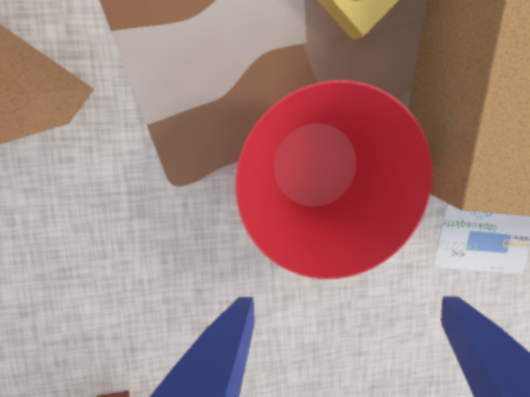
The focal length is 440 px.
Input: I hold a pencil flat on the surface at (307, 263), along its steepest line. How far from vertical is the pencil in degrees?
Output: 25 degrees.
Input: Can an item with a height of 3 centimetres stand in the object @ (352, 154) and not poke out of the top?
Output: Yes.
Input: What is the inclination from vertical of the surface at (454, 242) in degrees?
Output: 90 degrees.
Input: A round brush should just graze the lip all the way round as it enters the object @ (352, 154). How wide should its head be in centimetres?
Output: 12 centimetres.
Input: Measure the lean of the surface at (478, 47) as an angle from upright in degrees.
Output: 0 degrees.
